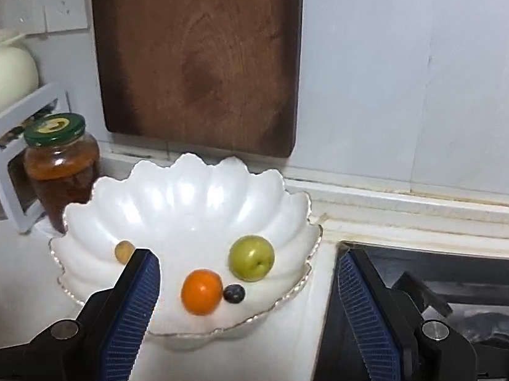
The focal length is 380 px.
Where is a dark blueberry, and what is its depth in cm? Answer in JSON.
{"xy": [235, 292], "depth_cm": 36.2}
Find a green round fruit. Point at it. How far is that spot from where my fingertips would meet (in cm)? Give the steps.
Where the fingertips would meet: pixel (251, 257), depth ≈ 12.9 cm
Green round fruit: pixel (251, 253), depth ≈ 37.4 cm
Ahead = object depth − fingertip depth = 37.4 − 12.9 = 24.5 cm
Right of the fingertips ≈ 0.2 cm
Down from the fingertips ≈ 6.5 cm
Distance = √(ahead² + right² + down²) = √(24.5² + 0.2² + 6.5²) = 25.3 cm
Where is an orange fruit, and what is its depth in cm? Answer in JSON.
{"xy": [204, 287], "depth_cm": 33.5}
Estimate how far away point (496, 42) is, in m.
0.346
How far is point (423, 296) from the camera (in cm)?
30.0
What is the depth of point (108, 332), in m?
0.076
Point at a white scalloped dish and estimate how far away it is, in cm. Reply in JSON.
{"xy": [187, 212], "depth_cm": 48.8}
